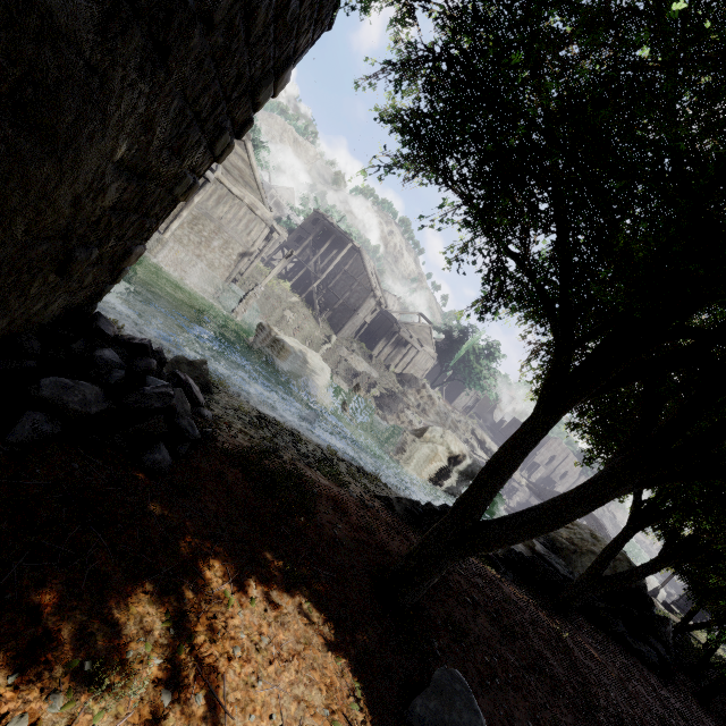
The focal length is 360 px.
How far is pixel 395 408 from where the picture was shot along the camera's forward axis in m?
38.7

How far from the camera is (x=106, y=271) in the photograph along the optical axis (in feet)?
16.3

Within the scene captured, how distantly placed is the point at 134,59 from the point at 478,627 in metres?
8.30

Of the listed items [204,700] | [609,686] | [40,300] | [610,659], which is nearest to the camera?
[204,700]

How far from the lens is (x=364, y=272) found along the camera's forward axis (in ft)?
136

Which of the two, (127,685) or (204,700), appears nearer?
(127,685)

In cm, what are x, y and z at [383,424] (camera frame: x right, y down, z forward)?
(173, 509, 2991)

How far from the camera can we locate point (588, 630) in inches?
447

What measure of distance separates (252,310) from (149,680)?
84.9ft

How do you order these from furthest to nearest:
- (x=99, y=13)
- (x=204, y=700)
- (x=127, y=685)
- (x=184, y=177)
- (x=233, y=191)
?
(x=233, y=191), (x=184, y=177), (x=204, y=700), (x=127, y=685), (x=99, y=13)

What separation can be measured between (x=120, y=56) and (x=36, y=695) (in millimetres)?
3675

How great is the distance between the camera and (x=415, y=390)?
44625 millimetres

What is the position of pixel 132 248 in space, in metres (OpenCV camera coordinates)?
(-3.21, -1.59, 5.05)

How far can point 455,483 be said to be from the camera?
27484 mm

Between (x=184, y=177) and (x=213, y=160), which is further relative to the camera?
(x=213, y=160)

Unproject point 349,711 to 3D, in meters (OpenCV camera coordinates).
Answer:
(-0.12, 3.11, 3.23)

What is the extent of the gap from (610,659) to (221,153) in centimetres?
1534

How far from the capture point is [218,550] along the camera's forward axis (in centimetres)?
370

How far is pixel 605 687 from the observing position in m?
8.04

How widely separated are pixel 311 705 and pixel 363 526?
3421 millimetres

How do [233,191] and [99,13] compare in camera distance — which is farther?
[233,191]

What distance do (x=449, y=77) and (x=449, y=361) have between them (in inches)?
2115

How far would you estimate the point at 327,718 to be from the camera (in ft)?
9.80
